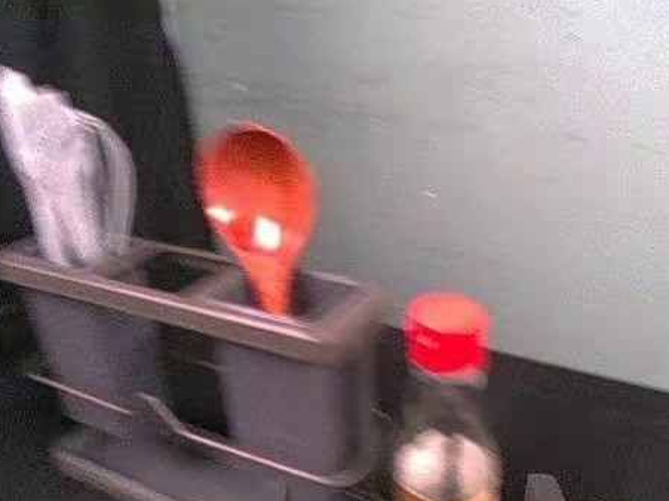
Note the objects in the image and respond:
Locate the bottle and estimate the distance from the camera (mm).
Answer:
(447, 488), 251 mm

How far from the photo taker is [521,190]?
75.6 centimetres

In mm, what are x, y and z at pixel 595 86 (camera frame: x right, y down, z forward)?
(303, -190, 668)

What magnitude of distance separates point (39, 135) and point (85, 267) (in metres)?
0.081

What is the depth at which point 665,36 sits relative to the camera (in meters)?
0.613

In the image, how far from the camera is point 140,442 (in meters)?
0.414

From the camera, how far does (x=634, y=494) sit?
1.171 feet

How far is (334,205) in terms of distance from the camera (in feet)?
3.026

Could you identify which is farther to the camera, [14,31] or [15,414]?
[14,31]

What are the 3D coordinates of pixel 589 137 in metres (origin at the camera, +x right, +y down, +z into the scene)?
(0.306, -0.136, 0.690)

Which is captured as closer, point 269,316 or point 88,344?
point 269,316

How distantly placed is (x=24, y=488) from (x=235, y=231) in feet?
0.835

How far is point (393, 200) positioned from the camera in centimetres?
86.5

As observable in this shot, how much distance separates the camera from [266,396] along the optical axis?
0.284 meters

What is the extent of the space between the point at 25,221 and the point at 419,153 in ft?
1.983

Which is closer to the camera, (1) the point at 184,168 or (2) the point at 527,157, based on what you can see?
(2) the point at 527,157

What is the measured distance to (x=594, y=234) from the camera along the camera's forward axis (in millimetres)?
727

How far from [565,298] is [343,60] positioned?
0.450m
